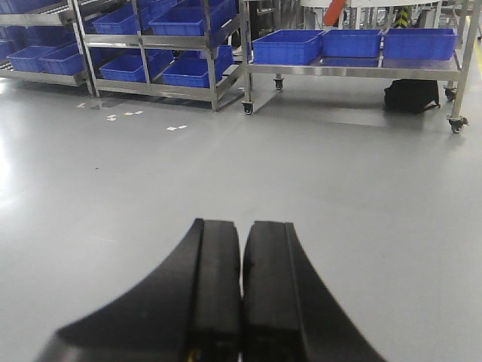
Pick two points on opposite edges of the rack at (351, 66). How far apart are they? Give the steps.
Actual span ≈ 135.4 cm
Edges: (245, 66), (468, 66)
Apparent span = 468 - 245 = 223 px
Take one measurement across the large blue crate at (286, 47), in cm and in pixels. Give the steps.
Actual span ≈ 50.0 cm
Edges: (253, 47), (320, 47)
Apparent span = 320 - 253 = 67 px
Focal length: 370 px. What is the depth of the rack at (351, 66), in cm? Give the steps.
Depth = focal length * actual span / apparent span = 370 * 135.4 / 223 = 224.7 cm
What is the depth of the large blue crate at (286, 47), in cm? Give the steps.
Depth = focal length * actual span / apparent span = 370 * 50.0 / 67 = 276.1 cm
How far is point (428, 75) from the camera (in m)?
2.19
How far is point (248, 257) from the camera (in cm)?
10.0
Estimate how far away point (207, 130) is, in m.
2.56
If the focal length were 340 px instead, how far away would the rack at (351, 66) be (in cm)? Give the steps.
Depth = focal length * actual span / apparent span = 340 * 135.4 / 223 = 206.4 cm
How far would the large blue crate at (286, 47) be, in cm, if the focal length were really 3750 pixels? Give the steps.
Depth = focal length * actual span / apparent span = 3750 * 50.0 / 67 = 2798.5 cm
